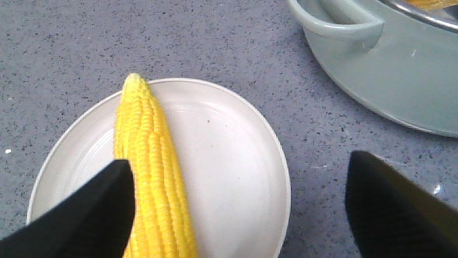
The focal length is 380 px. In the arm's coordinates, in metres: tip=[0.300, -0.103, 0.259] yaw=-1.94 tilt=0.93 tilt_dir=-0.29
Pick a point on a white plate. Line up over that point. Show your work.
White plate: pixel (230, 153)
Spot straight below the gripper: (262, 253)
Offset right in the image: about -0.024 m
Offset up in the image: about 0.076 m
Image right, in the arm's axes = (cos(yaw), sin(yaw)) = (cos(-1.94), sin(-1.94)) = (-0.361, -0.933)
Image up, in the arm's axes = (-sin(yaw), cos(yaw)) = (0.933, -0.361)
Move = offset right * image right + offset up * image up = -0.024 * (-0.361, -0.933) + 0.076 * (0.933, -0.361) = (0.080, -0.005) m
New position = tip + move = (0.300, -0.103) + (0.080, -0.005) = (0.380, -0.108) m
Distance to move = sqrt(0.080^2 + (-0.005)^2) = 0.080 m
Lined up before the move (within 0.02 m)? 0.080 >= 0.02, so no
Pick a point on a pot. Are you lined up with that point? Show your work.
Pot: pixel (418, 66)
Spot straight below the gripper: (262, 253)
Offset right in the image: about 0.103 m
Offset up in the image: about 0.097 m
Image right, in the arm's axes = (cos(yaw), sin(yaw)) = (cos(-1.94), sin(-1.94)) = (-0.361, -0.933)
Image up, in the arm's axes = (-sin(yaw), cos(yaw)) = (0.933, -0.361)
Move = offset right * image right + offset up * image up = 0.103 * (-0.361, -0.933) + 0.097 * (0.933, -0.361) = (0.053, -0.131) m
New position = tip + move = (0.300, -0.103) + (0.053, -0.131) = (0.353, -0.234) m
Distance to move = sqrt(0.053^2 + (-0.131)^2) = 0.141 m
Lined up (within 0.02 m)? 0.141 >= 0.02, so no
